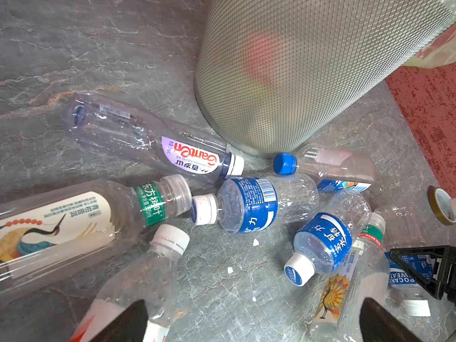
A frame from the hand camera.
Query: Looking at the image, how far left or right of the fingertips is the beige-and-orange-labelled bottle near (x=19, y=244) (inches)?
Result: left by 6.1
Query: pointing line of jaws within 0.8 in of the white-capped bottle near (x=252, y=203)
Result: nope
Query: How far away along the pointing direction is the white-capped bottle near (x=252, y=203) from the gripper fingertips (inches)? Digits only.
Result: 5.6
